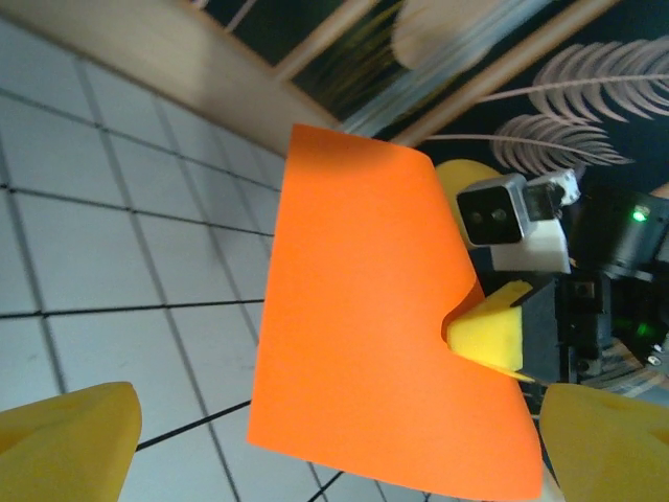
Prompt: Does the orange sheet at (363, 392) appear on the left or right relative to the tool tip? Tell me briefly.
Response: right

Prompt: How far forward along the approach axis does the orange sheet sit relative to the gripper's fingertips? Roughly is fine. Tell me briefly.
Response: Roughly 10 centimetres.

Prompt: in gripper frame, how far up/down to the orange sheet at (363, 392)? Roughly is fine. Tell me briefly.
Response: Move 10 centimetres down.

